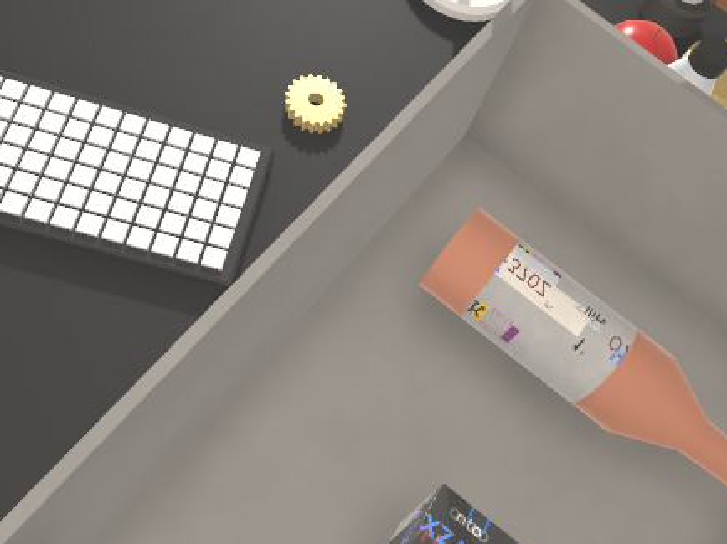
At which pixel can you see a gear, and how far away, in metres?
[310,112], 0.568 metres

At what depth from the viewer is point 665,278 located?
1.835 feet

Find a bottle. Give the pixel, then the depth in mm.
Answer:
(583, 348), 448 mm

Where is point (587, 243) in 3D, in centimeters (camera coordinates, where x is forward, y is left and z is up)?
(57.2, -20.2, 2.5)

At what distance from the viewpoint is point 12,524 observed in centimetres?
26.1

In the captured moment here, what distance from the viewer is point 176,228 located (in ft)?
1.629

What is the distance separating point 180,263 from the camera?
48.8 centimetres

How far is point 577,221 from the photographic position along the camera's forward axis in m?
0.580

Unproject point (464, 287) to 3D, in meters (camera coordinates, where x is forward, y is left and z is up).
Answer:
(0.466, -0.075, -0.012)

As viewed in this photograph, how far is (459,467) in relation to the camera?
1.537 ft

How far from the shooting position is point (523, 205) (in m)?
0.578

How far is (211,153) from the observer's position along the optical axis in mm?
533
